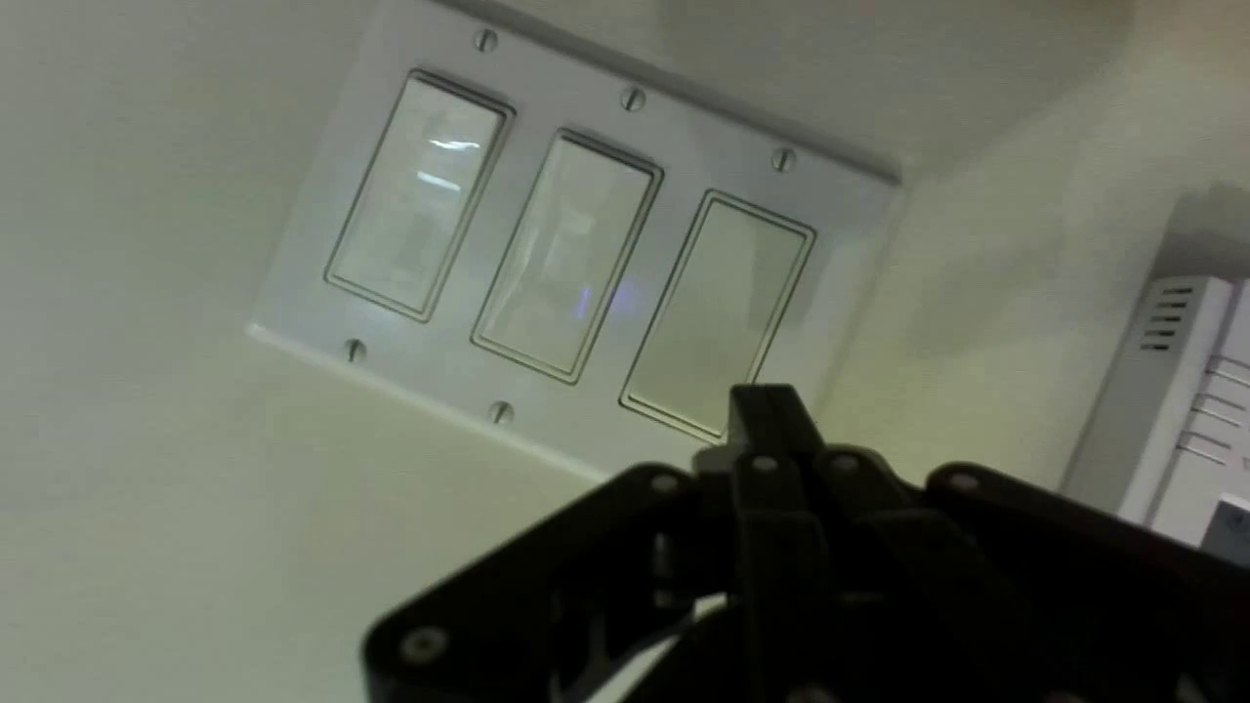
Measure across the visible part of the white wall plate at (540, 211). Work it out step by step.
True size ≈ 16.5 cm
Edge pixels: (315, 157), (833, 362)
Size in the image = √((833 - 315)² + (362 - 157)²) = 557 px
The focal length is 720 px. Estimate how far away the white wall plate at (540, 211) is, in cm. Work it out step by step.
Depth = focal length × true size / size in the image = 720 × 16.5 / 557 = 21.3 cm
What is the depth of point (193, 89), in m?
0.217
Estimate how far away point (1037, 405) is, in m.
0.214
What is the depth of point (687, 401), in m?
0.212
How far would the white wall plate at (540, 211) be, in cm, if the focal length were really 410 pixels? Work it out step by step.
Depth = focal length × true size / size in the image = 410 × 16.5 / 557 = 12.1 cm
